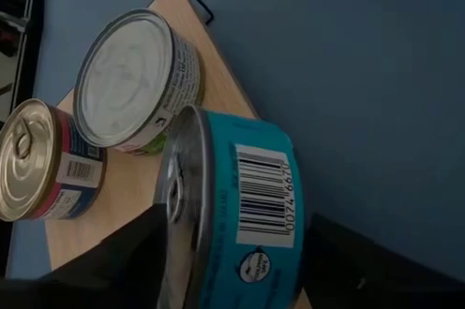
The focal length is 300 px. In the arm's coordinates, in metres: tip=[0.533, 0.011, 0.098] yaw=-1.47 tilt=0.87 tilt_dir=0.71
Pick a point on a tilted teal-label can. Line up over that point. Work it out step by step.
Tilted teal-label can: at (229, 230)
Going straight down, the gripper lands at: (232, 221)
Offset right in the picture ≈ 0.014 m
Offset up in the picture ≈ -0.006 m
Picture right, in the arm's axes = (cos(yaw), sin(yaw)) = (cos(-1.47), sin(-1.47)) = (0.101, -0.995)
Picture up, in the arm's axes = (-sin(yaw), cos(yaw)) = (0.995, 0.101)
Move = offset right * picture right + offset up * picture up = 0.014 * (0.101, -0.995) + (-0.006) * (0.995, 0.101) = (-0.005, -0.015) m
Goal = tip + move = (0.533, 0.011) + (-0.005, -0.015) = (0.528, -0.004) m
Length of the move = sqrt((-0.005)^2 + (-0.015)^2) = 0.016 m
Lined up already (within 0.02 m)? 0.016 < 0.02, so yes
